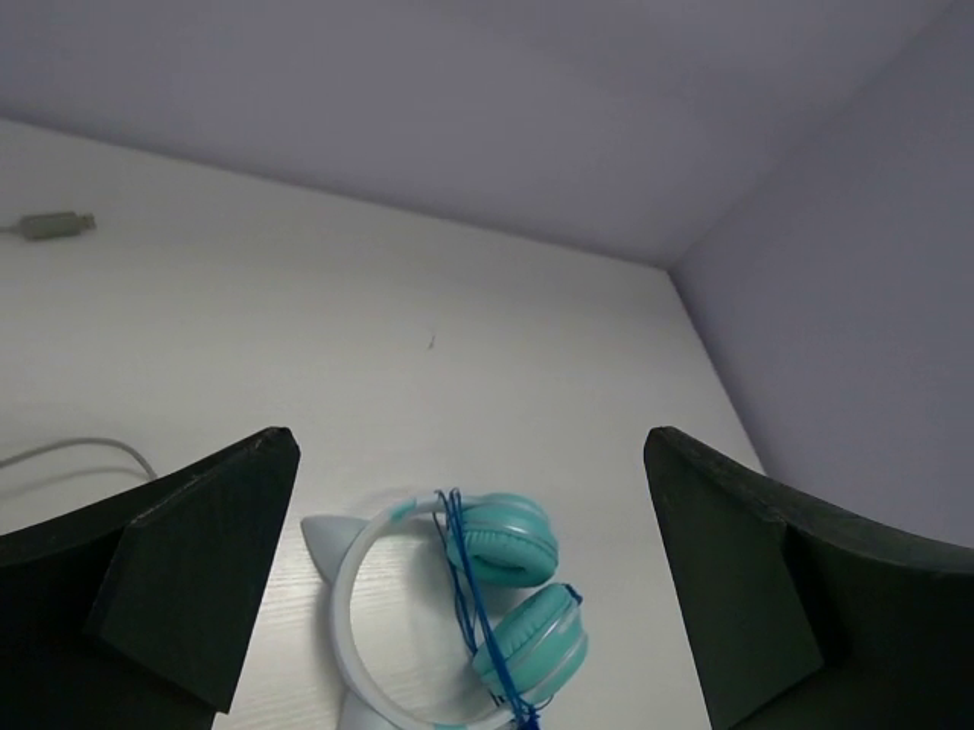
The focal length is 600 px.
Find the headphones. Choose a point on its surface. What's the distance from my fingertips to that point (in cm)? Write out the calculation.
Where the fingertips would meet: pixel (468, 438), depth ≈ 14.9 cm
Headphones: pixel (498, 539), depth ≈ 43.5 cm
Ahead = object depth - fingertip depth = 43.5 - 14.9 = 28.6 cm
Right of the fingertips ≈ 1.1 cm
Down from the fingertips ≈ 10.5 cm
Distance = √(ahead² + right² + down²) = √(28.6² + 1.1² + 10.5²) = 30.5 cm
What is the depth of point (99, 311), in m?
0.447
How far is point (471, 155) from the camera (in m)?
0.662
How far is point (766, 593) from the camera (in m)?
0.087
